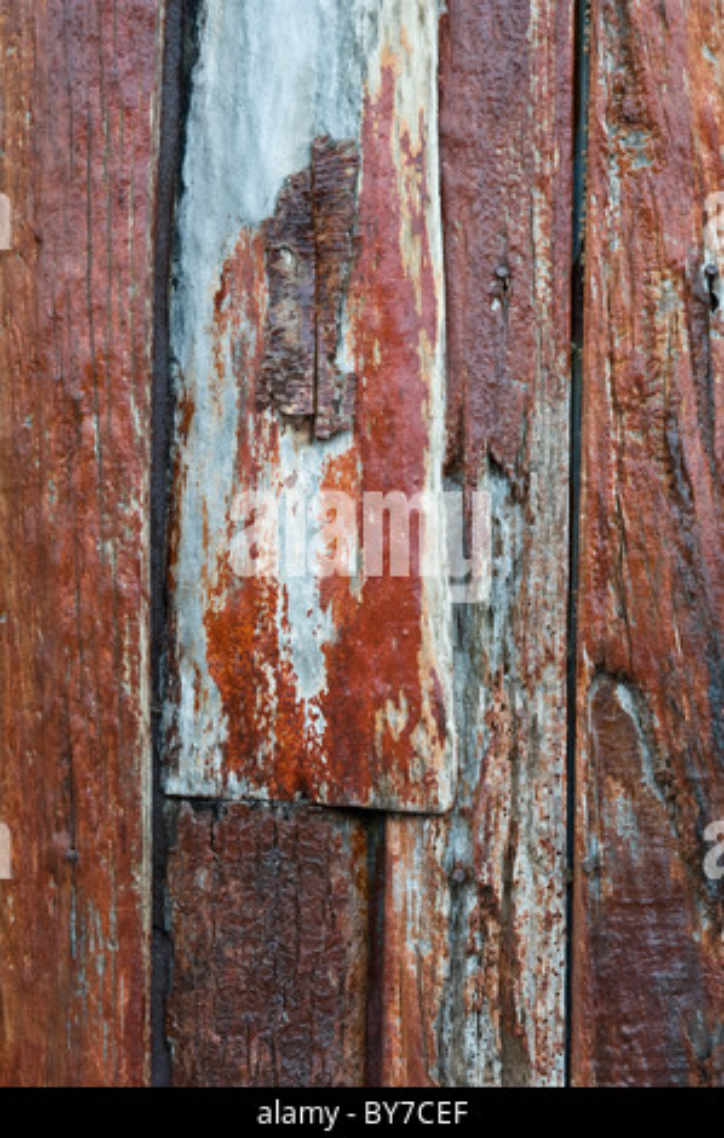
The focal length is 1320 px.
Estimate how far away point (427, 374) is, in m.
0.72
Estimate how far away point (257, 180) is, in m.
0.72
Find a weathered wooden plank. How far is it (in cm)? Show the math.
Pixel: (267, 947)
Edges: (262, 805), (269, 1085)
Apparent size = sqrt((269 - 262)^2 + (1085 - 805)^2) = 280 px
Real size ≈ 15.5 cm
Distance = focal length * real size / apparent size = 1320 * 15.5 / 280 = 73.1 cm
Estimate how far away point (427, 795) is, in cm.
71.3
